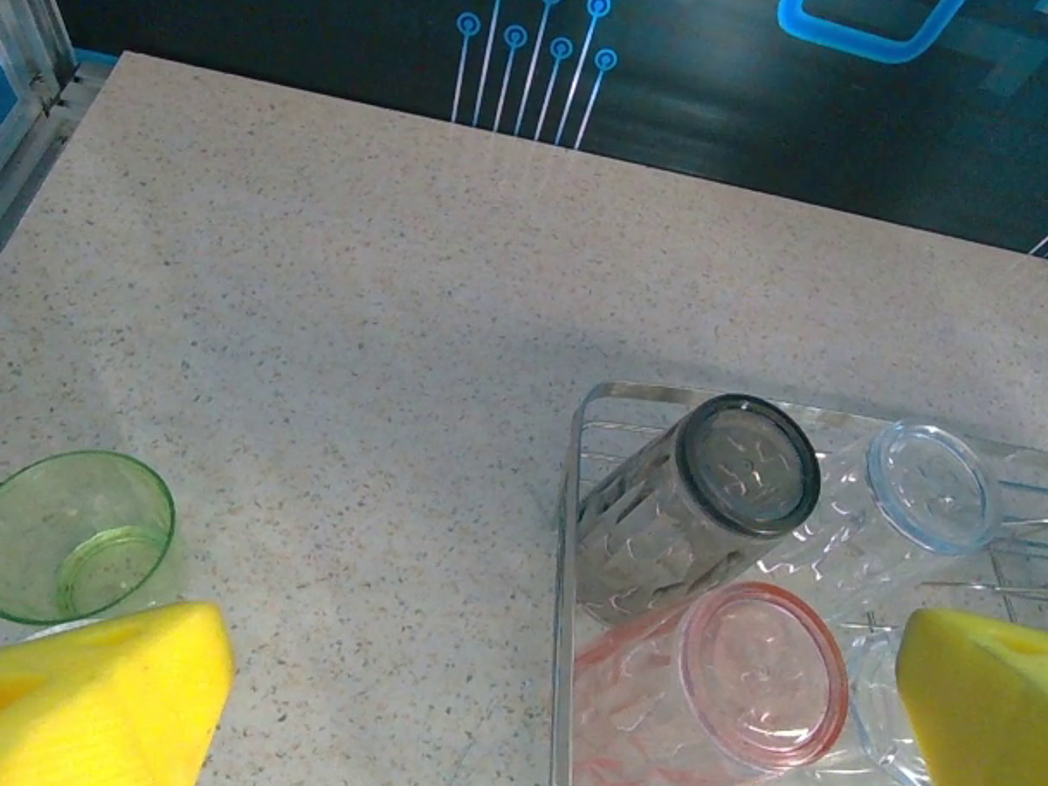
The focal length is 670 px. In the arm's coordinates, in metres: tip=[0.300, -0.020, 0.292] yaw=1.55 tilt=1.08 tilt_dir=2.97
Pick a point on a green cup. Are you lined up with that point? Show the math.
Green cup: pixel (87, 517)
Spot straight below the gripper: (398, 782)
Offset right in the image ≈ -0.174 m
Offset up in the image ≈ 0.111 m
Image right, in the arm's axes = (cos(yaw), sin(yaw)) = (cos(1.55), sin(1.55)) = (0.021, 1.000)
Image up, in the arm's axes = (-sin(yaw), cos(yaw)) = (-1.000, 0.021)
Move = offset right * image right + offset up * image up = -0.174 * (0.021, 1.000) + 0.111 * (-1.000, 0.021) = (-0.115, -0.172) m
New position = tip + move = (0.300, -0.020) + (-0.115, -0.172) = (0.185, -0.192) m
Distance to move = sqrt((-0.115)^2 + (-0.172)^2) = 0.207 m
Lined up (within 0.02 m)? 0.207 >= 0.02, so no
